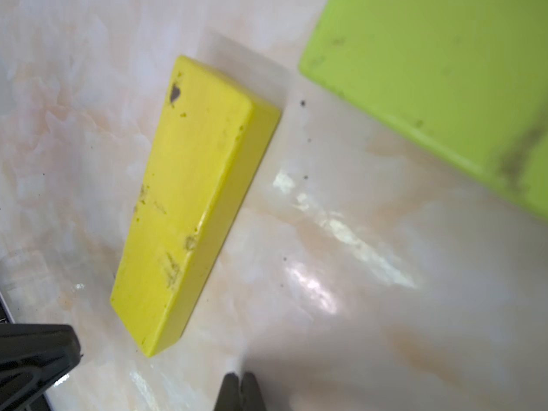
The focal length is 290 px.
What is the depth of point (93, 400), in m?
0.169
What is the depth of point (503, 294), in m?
0.054
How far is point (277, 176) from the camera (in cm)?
7.7
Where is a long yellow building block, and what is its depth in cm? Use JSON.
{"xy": [217, 122], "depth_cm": 6.9}
